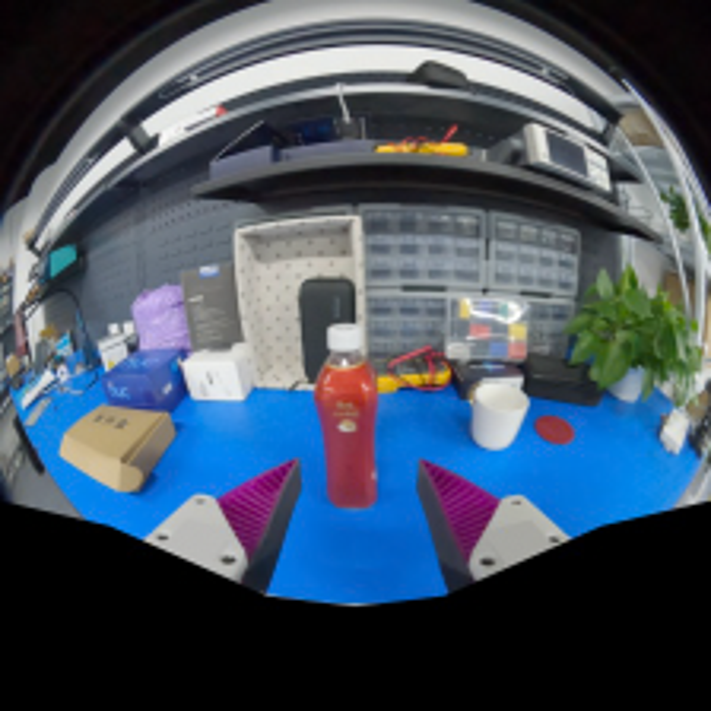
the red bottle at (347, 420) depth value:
0.25 metres.
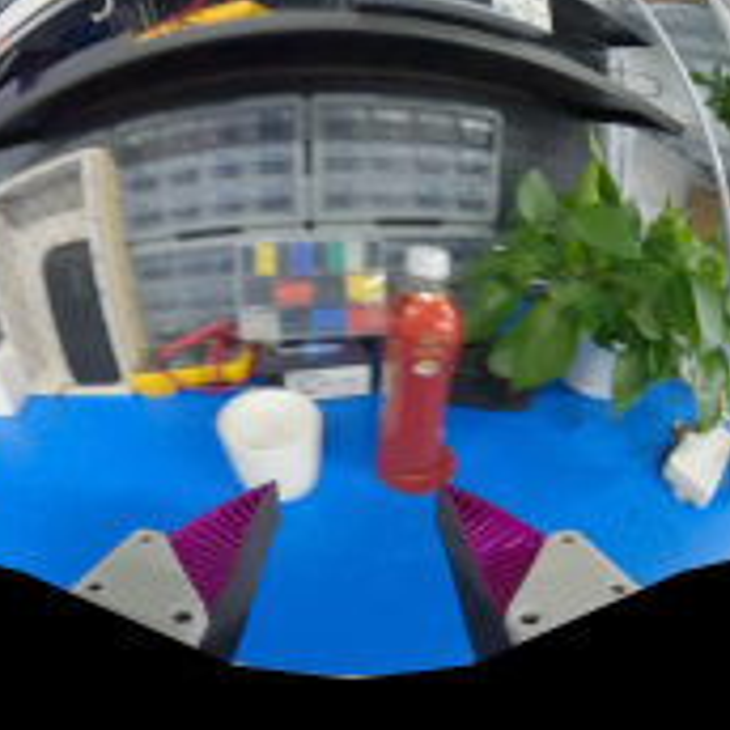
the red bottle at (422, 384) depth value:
0.29 metres.
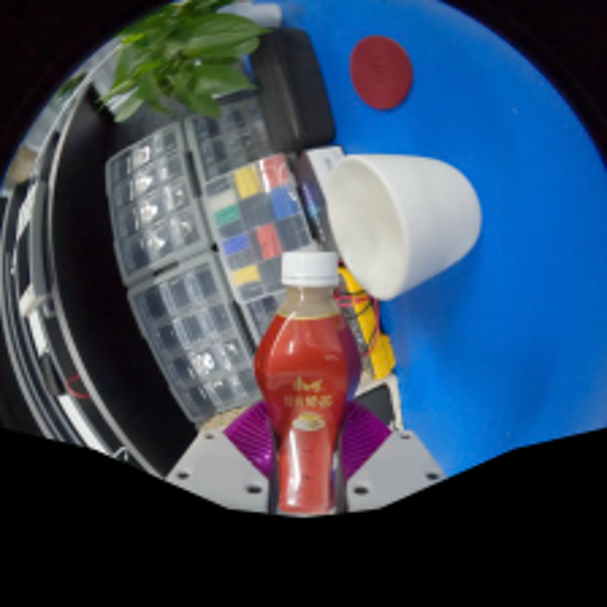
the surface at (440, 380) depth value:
0.24 metres.
